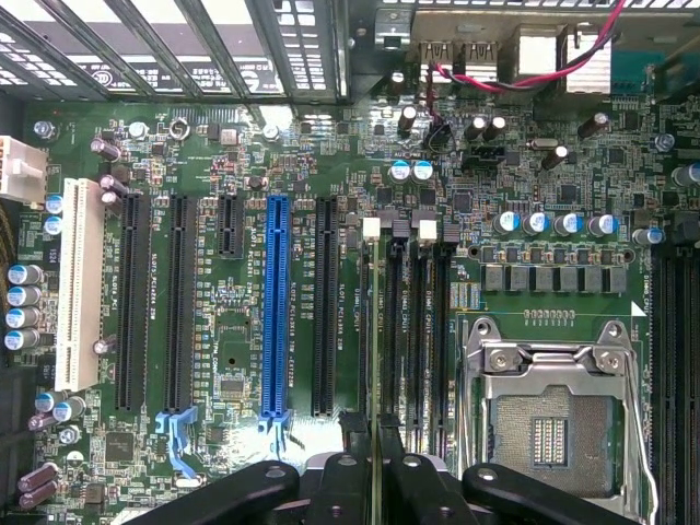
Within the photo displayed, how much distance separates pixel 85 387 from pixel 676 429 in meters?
0.248

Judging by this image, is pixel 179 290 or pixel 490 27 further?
pixel 179 290

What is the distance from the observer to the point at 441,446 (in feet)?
0.590

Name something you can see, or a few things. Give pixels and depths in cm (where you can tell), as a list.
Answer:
- empty processor socket (546, 427): 17.9 cm
- ram (374, 327)

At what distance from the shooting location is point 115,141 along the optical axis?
188mm

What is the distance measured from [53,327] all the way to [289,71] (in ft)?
0.482

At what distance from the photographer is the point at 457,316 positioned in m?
0.183

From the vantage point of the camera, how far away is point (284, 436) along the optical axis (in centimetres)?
18.1

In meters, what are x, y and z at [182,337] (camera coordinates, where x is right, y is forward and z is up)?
(-0.071, 0.182, -0.030)

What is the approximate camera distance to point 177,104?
0.188 m

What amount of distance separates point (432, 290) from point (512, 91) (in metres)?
0.087

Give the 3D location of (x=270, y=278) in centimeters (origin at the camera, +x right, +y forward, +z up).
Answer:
(-3.3, 18.0, -0.4)

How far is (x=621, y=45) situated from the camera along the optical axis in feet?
0.552

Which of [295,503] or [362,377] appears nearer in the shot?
[295,503]

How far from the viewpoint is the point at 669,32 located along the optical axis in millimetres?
161

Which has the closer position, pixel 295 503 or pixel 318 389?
pixel 295 503

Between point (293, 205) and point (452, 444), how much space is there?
122mm

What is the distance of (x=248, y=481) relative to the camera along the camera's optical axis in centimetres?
8.7
